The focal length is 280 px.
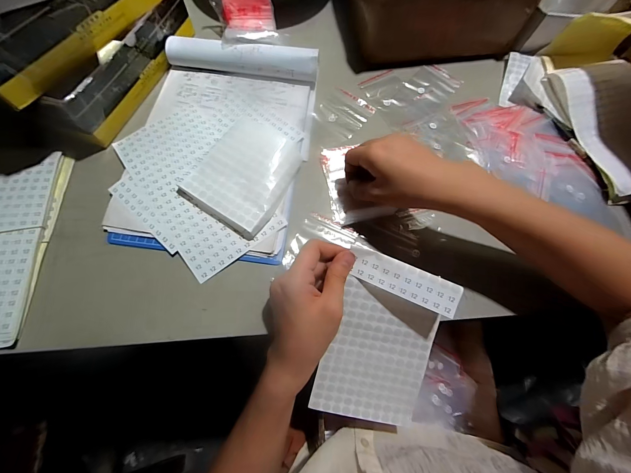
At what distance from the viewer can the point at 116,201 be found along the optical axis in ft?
1.132

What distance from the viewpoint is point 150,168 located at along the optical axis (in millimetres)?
362

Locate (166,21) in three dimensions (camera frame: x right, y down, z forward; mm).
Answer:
(-209, -301, 391)

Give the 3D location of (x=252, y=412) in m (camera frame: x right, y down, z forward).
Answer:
(-0.064, 0.179, 0.285)

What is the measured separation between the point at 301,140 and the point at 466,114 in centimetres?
25.1

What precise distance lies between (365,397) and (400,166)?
0.869 ft

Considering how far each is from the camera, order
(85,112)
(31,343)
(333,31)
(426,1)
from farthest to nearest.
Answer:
(333,31)
(426,1)
(85,112)
(31,343)

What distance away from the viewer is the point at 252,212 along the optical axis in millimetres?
332

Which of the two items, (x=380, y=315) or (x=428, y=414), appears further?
(x=428, y=414)

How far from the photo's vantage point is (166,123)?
0.387 metres

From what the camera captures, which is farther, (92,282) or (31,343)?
(92,282)

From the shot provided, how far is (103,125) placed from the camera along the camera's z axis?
36.2 cm

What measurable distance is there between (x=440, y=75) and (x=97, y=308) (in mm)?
592

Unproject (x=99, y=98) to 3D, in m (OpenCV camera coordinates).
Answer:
(-0.263, -0.168, 0.340)

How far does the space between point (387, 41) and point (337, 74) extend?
0.085 metres

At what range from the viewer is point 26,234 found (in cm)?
32.1

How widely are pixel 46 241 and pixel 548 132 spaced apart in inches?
26.59

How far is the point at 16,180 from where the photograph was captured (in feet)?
1.115

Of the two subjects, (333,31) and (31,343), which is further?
(333,31)

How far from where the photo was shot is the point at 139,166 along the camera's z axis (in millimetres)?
361

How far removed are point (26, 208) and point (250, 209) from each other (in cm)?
26.5

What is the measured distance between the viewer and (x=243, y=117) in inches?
15.59

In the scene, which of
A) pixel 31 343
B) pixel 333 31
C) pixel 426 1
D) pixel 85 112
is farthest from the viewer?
pixel 333 31
